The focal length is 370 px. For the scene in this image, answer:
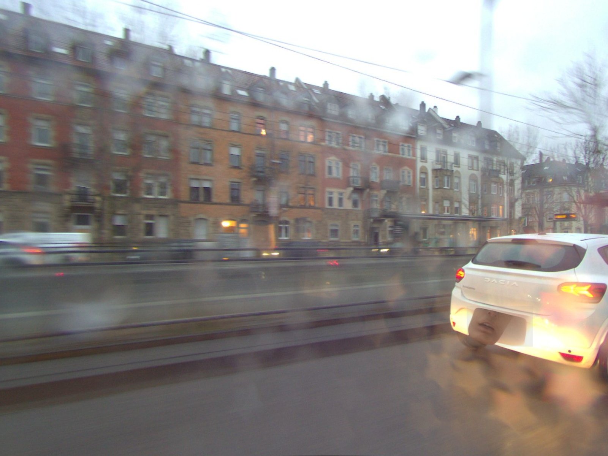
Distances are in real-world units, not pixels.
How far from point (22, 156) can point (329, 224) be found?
28389mm

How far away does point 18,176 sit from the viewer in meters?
30.2

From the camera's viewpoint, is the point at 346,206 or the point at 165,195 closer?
the point at 165,195

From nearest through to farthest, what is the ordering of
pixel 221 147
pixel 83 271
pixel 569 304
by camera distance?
pixel 569 304 < pixel 83 271 < pixel 221 147

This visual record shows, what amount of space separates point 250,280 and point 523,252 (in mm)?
3182

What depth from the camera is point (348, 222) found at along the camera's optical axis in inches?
1762

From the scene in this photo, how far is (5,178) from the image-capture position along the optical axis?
2988 cm

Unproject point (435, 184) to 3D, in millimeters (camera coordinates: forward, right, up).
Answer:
(51374, 18504, 5879)

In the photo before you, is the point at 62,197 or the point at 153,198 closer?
the point at 62,197

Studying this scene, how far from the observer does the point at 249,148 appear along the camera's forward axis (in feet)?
128

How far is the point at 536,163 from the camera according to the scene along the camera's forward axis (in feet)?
86.6

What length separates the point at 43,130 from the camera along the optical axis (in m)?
35.3

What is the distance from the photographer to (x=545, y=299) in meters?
3.08

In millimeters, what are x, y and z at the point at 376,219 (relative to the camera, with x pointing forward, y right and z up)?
(46886, 9284, 1004)

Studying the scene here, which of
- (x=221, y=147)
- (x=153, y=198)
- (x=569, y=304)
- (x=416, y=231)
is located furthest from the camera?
(x=221, y=147)

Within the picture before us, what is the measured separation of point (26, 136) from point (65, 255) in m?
21.8

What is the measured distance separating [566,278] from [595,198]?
9.87 metres

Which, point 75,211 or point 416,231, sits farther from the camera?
point 75,211

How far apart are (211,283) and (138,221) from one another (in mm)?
32250

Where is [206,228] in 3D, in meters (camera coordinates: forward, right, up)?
(36.98, -9.38, -0.10)

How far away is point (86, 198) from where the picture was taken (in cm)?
3248

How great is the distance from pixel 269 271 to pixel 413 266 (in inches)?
102

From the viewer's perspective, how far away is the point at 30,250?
14687 mm
